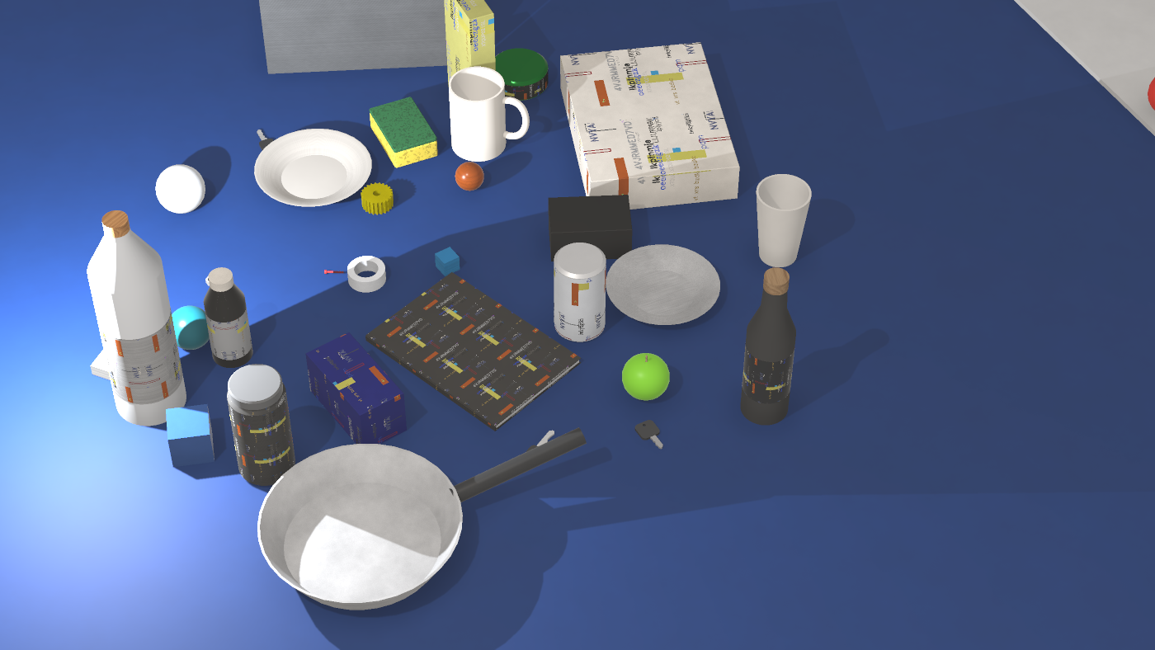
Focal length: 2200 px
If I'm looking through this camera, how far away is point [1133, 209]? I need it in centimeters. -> 302
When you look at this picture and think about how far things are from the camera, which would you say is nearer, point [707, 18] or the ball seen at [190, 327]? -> ball seen at [190, 327]
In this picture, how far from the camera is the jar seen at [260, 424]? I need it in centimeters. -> 258
